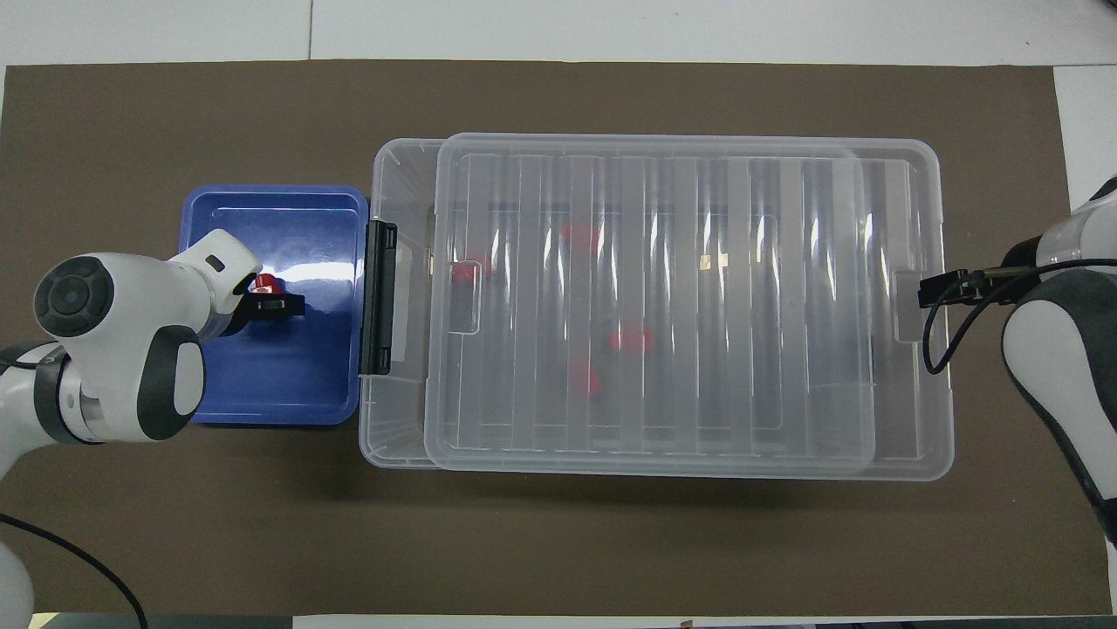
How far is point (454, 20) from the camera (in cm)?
91.3
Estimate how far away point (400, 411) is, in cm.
83.7
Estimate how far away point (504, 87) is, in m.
0.90
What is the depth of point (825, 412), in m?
0.66
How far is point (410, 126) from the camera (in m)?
0.89
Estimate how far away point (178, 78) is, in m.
0.91
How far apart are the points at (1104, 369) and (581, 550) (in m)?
0.61
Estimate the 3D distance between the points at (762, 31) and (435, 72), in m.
0.50
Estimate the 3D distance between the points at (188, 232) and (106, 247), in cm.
14.5
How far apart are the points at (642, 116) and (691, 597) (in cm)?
68.5
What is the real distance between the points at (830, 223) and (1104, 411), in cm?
36.0
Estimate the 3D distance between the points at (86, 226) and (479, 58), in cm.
63.0
